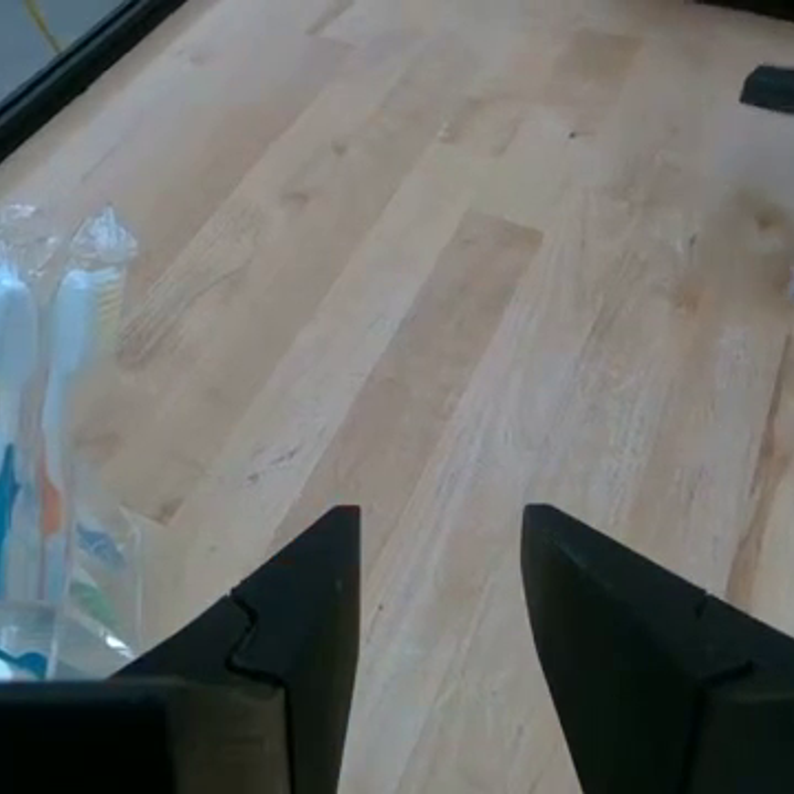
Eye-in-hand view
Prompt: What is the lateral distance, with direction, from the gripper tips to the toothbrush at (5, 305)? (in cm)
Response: 10 cm to the left or so.

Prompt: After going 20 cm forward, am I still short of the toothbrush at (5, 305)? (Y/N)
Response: N.

